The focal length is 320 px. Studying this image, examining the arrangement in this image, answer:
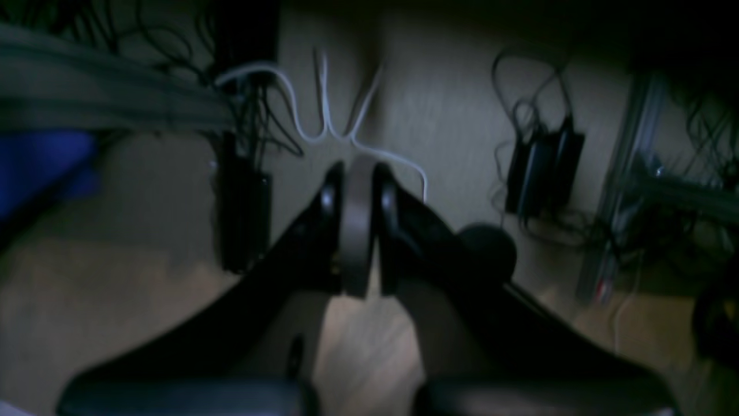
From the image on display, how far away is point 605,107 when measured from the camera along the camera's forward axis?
19.59 inches

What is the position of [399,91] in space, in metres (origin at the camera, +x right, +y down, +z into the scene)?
(0.043, -0.175, 0.472)

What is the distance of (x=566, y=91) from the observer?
1.603 feet

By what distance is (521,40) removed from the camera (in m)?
0.47

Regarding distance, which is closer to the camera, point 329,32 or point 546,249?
point 329,32

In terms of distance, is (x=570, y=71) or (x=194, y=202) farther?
(x=194, y=202)

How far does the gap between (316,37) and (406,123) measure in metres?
0.18

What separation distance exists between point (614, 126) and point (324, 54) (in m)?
0.47

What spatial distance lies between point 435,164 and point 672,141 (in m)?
0.35

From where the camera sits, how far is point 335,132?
487 millimetres

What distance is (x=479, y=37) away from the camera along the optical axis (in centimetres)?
46.2

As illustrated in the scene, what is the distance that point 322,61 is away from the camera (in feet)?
1.50

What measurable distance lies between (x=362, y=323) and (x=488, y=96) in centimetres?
44.8

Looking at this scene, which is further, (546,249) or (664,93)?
(546,249)

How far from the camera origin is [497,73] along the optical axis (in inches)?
18.72

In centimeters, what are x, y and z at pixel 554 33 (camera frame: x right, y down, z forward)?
(27.3, -26.0, 46.7)

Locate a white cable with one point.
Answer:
[326,122]

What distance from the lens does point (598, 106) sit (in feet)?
1.63
